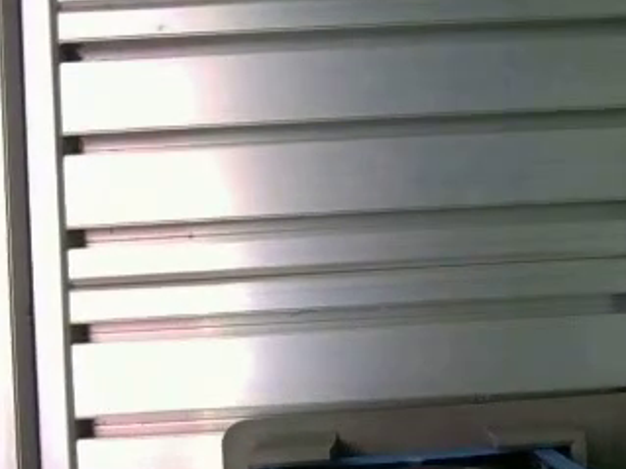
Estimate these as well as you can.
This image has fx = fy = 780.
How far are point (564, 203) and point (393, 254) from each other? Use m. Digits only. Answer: 0.08
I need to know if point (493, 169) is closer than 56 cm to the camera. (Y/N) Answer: Y.
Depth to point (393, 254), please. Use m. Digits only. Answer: 0.33
